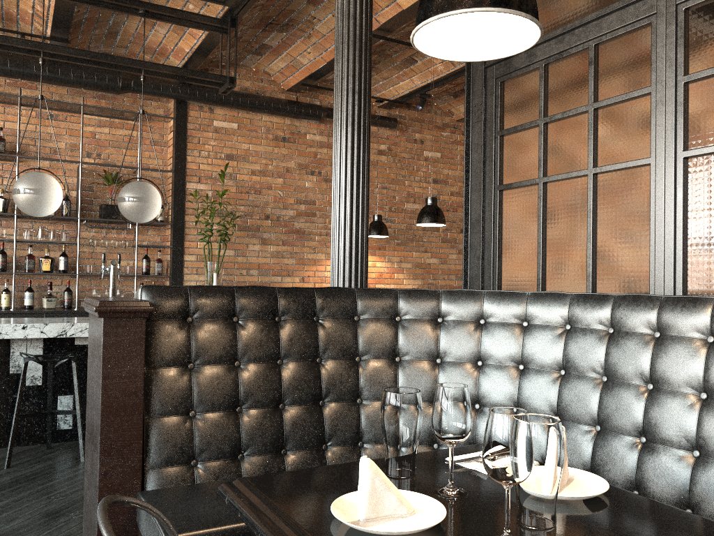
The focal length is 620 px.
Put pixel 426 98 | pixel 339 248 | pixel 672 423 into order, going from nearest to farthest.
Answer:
pixel 672 423
pixel 339 248
pixel 426 98

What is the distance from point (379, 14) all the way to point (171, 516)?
4611 millimetres

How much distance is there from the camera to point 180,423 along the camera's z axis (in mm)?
2240

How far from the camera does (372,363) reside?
2618mm

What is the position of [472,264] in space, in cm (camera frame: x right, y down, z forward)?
(67, -2, 360)

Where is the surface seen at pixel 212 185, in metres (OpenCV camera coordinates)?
(-1.62, -0.92, 6.91)

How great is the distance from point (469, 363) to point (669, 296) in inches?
32.4

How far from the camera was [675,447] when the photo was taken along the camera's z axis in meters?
1.91

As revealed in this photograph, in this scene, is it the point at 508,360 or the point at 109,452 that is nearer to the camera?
the point at 109,452

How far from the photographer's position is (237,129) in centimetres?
706

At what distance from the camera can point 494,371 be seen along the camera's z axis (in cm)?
251

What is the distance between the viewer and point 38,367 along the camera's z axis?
4.51m

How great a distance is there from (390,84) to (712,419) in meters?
6.16

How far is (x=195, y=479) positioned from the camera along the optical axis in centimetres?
223

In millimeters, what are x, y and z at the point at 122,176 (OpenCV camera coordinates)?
(-2596, -1014, 6841)

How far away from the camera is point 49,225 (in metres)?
6.47

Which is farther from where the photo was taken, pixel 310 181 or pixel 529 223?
pixel 310 181

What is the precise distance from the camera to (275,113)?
7064mm

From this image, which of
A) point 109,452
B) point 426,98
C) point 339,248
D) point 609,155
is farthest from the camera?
point 426,98

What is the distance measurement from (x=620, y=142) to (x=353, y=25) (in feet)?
4.79

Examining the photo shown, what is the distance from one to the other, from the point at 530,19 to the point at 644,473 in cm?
147

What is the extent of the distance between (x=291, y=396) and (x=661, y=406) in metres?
1.33
